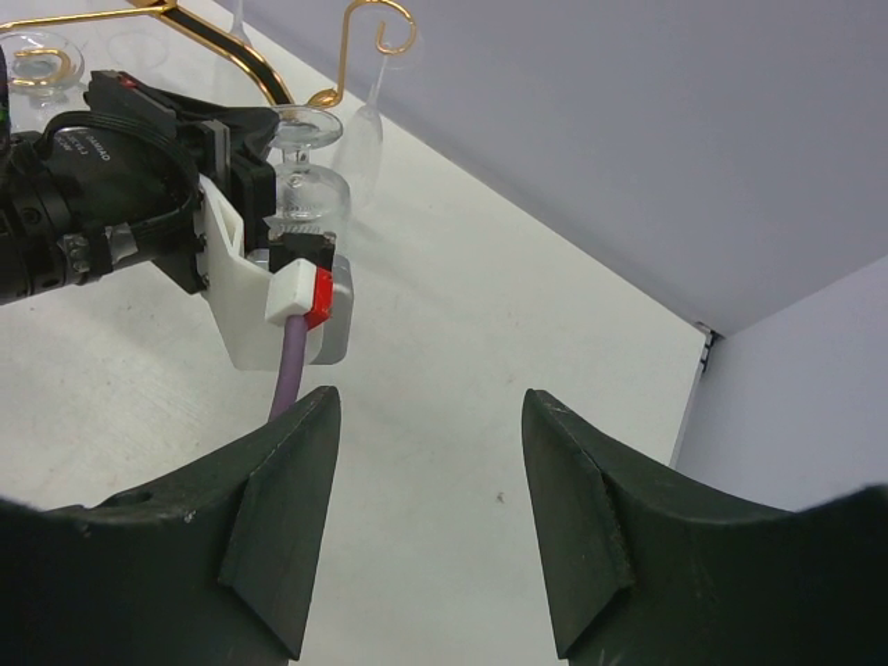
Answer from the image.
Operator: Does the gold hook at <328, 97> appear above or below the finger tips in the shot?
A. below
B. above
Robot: B
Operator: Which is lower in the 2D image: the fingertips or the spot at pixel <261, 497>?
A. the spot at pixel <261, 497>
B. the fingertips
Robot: A
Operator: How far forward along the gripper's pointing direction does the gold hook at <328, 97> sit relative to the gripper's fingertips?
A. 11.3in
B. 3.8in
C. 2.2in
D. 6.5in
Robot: A
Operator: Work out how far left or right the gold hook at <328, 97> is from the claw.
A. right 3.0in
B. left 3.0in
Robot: B
